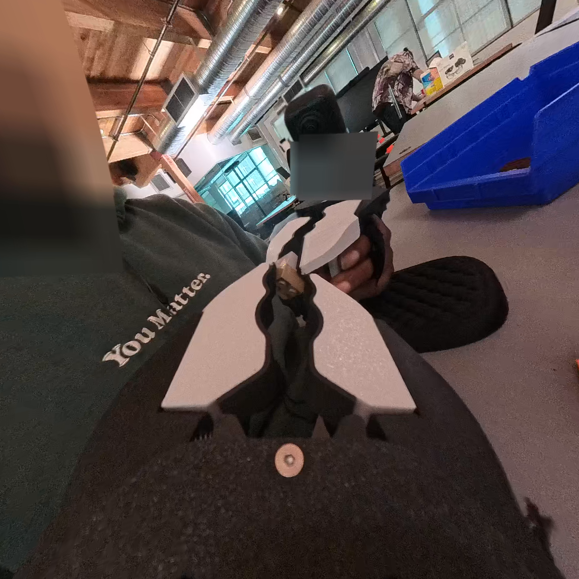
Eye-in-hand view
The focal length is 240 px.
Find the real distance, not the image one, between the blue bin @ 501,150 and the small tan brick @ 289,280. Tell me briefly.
roughly 21.6 inches
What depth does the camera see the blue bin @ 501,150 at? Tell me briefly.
Close to 17.3 inches.
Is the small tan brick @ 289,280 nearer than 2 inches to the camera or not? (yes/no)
no
